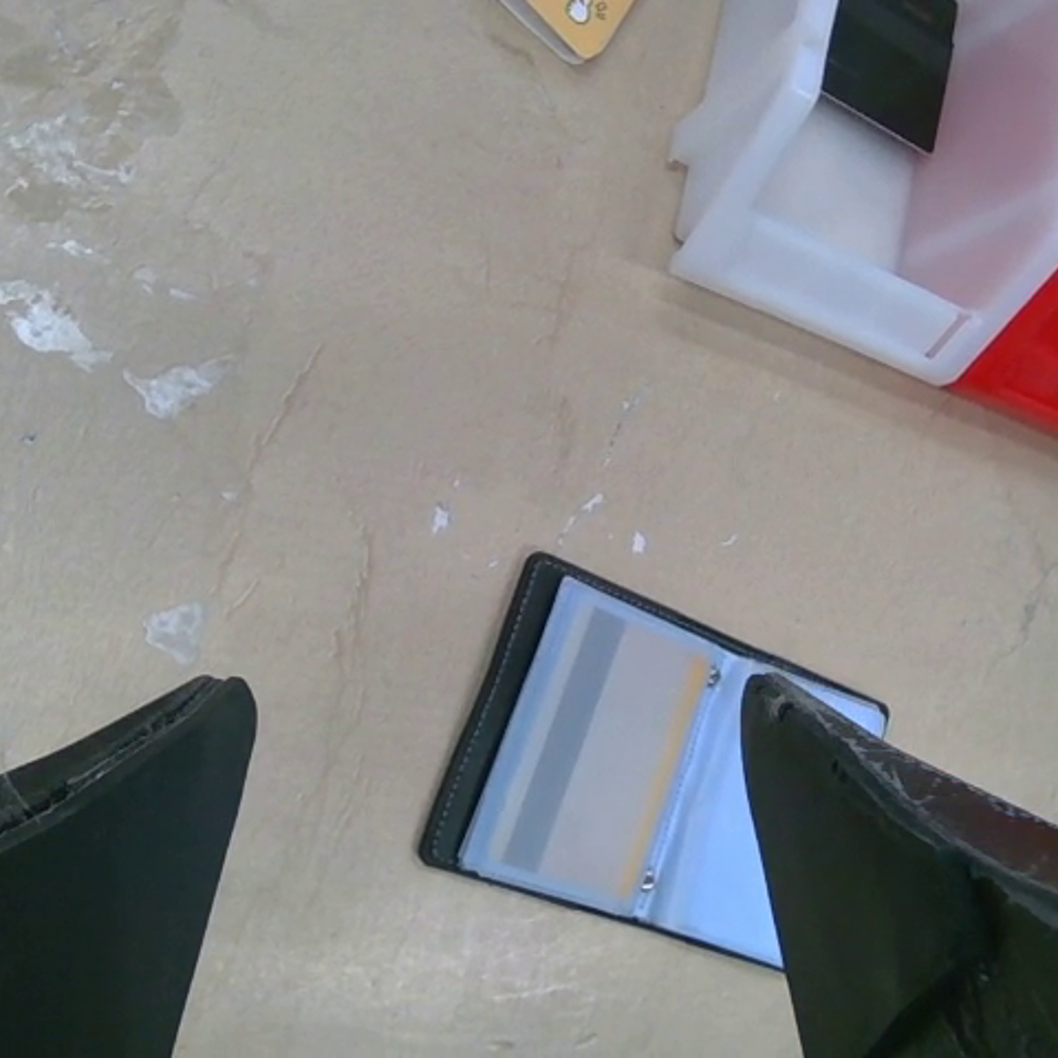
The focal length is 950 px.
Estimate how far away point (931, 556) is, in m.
0.378
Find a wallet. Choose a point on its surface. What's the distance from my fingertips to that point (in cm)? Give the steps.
Where the fingertips would meet: at (491, 698), depth ≈ 14.8 cm
Wallet: at (587, 814), depth ≈ 30.7 cm
Ahead = object depth − fingertip depth = 30.7 − 14.8 = 15.9 cm
Right of the fingertips ≈ 2.3 cm
Down from the fingertips ≈ 6.4 cm
Straight-line distance = √(ahead² + right² + down²) = √(15.9² + 2.3² + 6.4²) = 17.3 cm
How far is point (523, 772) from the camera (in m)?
0.298
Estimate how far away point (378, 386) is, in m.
0.296
